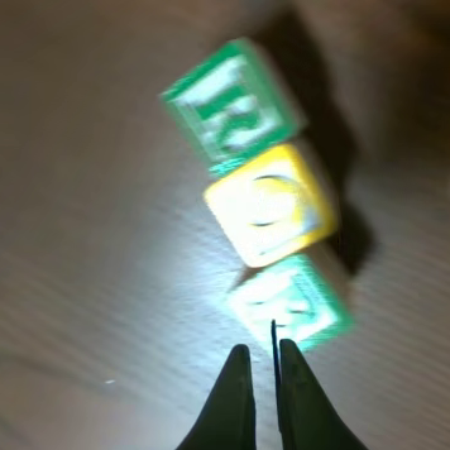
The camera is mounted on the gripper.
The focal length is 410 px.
- measured depth of the green-faced block located at x=291, y=295: 5 in
